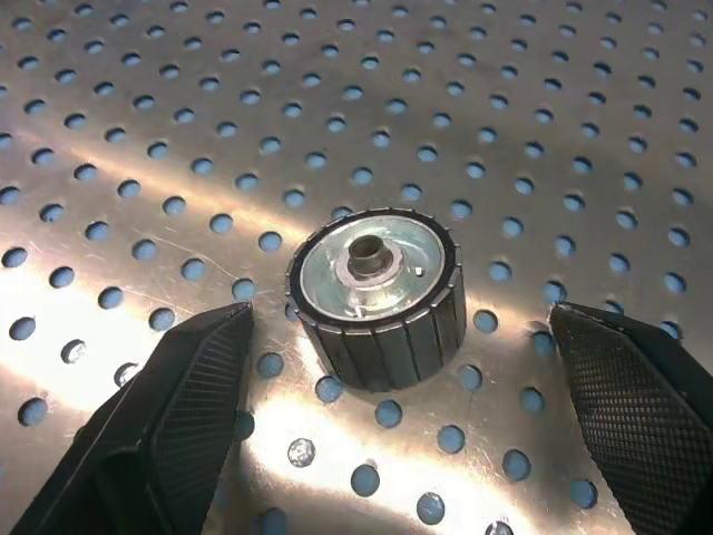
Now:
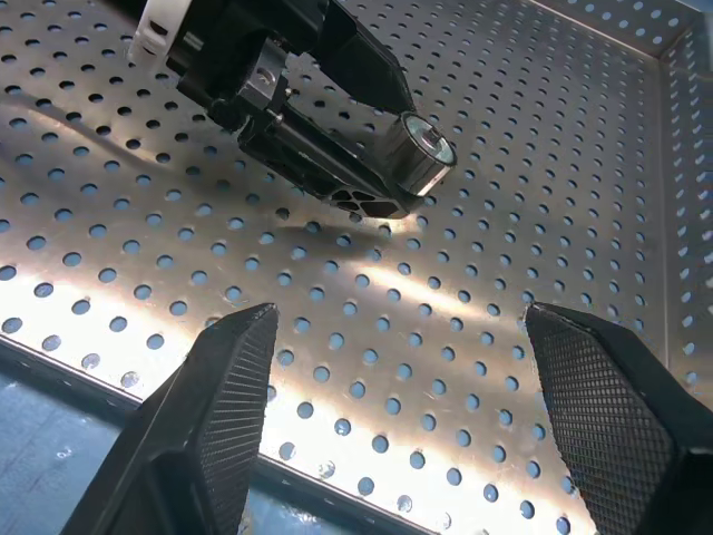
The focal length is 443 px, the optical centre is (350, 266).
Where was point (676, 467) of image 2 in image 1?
on the gripper
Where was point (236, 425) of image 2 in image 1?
on the gripper
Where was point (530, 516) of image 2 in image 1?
out of view
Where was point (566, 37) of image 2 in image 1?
out of view
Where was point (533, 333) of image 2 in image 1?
on the gripper
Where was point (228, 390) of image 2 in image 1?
on the gripper
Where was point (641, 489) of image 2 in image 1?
on the gripper
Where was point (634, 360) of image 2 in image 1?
on the gripper
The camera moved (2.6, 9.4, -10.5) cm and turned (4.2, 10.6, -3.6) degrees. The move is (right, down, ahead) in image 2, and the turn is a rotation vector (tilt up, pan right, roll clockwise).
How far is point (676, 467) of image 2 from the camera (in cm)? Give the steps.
In image 1: it moves with the camera, so can't triangulate
Depth by eye ≈ 5.9 cm
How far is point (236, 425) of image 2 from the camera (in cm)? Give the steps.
In image 1: it moves with the camera, so can't triangulate
Depth by eye ≈ 7.5 cm
